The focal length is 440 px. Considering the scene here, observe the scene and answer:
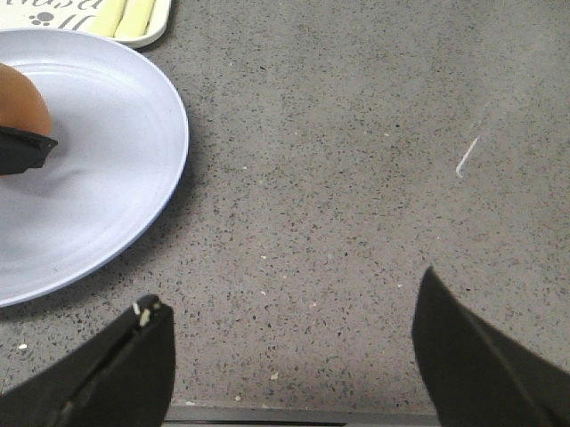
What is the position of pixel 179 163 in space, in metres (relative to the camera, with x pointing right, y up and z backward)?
(-0.065, 0.025, -0.278)

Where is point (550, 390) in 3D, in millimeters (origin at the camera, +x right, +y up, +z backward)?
(42, -29, -68)

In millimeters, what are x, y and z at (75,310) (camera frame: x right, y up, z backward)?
(-118, -61, -252)

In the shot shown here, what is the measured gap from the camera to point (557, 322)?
275 millimetres

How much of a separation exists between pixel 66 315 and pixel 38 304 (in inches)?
0.70

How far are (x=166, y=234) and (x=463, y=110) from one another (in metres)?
0.265

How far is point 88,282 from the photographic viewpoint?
0.860 feet

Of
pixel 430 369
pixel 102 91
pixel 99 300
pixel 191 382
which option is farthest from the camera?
pixel 102 91

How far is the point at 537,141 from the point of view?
36.2 cm

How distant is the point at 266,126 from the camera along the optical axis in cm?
34.4

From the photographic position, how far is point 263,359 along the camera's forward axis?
24.6 cm

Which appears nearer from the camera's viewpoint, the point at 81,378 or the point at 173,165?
the point at 81,378

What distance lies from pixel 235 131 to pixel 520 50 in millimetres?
299

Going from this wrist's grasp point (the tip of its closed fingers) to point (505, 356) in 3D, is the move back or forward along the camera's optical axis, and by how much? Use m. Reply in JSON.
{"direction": "back", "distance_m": 0.038}

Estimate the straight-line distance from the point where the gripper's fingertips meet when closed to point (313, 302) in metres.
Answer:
0.154

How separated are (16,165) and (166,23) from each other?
8.26 inches

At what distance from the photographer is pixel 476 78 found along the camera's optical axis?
15.77 inches

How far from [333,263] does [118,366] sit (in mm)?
210

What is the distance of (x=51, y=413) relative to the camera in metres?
0.065

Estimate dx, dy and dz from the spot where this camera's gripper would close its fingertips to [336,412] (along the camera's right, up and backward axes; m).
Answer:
(0.026, -0.079, -0.118)

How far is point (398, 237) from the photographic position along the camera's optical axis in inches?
11.77

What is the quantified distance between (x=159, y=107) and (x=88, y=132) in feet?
0.186

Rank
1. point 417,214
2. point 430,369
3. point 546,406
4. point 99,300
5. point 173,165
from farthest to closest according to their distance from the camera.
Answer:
1. point 417,214
2. point 173,165
3. point 99,300
4. point 430,369
5. point 546,406

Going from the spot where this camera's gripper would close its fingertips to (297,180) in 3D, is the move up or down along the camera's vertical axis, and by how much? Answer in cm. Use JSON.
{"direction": "up", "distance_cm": 4.9}

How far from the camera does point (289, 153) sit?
0.331 m

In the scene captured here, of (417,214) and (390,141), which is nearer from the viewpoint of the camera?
(417,214)
